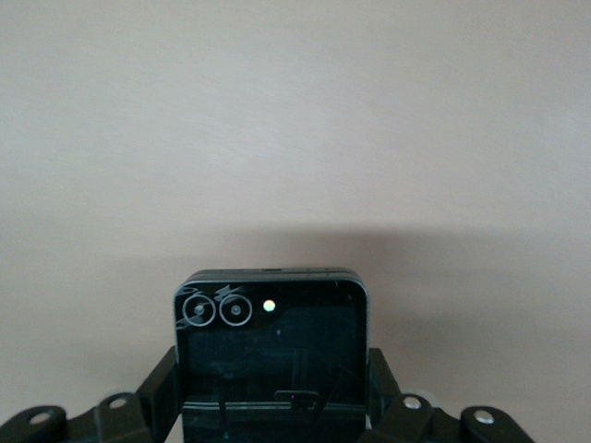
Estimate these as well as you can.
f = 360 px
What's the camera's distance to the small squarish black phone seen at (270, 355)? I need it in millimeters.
Close to 130 mm.
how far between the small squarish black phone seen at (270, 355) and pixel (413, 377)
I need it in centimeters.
Straight line: 14.4 cm.
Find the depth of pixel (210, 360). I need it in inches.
Estimated at 5.1 in.
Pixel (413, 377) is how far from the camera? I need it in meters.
Roughly 0.233 m from the viewpoint.
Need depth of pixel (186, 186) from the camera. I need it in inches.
8.8 in, roughly.
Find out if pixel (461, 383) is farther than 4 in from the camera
yes
